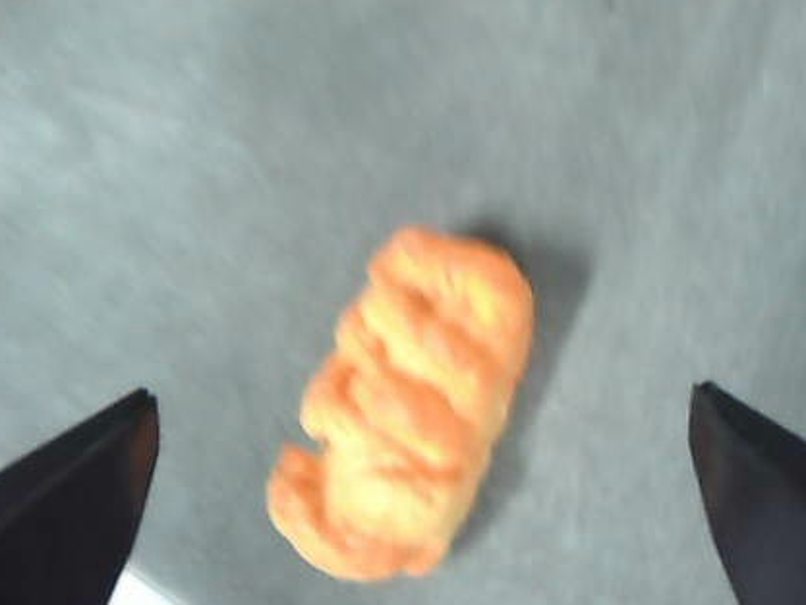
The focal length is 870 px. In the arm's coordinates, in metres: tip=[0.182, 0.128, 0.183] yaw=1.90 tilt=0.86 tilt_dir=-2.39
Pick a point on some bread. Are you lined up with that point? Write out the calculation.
Bread: pixel (404, 410)
Where the gripper would land if lowered vertically: (657, 499)
Gap right in the image: about -0.062 m
Gap up in the image: about 0.023 m
Image right, in the arm's axes = (cos(yaw), sin(yaw)) = (cos(1.90), sin(1.90)) = (-0.323, 0.946)
Image up, in the arm's axes = (-sin(yaw), cos(yaw)) = (-0.946, -0.323)
Move = gap right * image right + gap up * image up = -0.062 * (-0.323, 0.946) + 0.023 * (-0.946, -0.323) = (-0.002, -0.066) m
Target = tip + move = (0.182, 0.128) + (-0.002, -0.066) = (0.180, 0.062) m
Distance to move = sqrt((-0.002)^2 + (-0.066)^2) = 0.066 m
Lined up (within 0.02 m)? 0.066 >= 0.02, so no
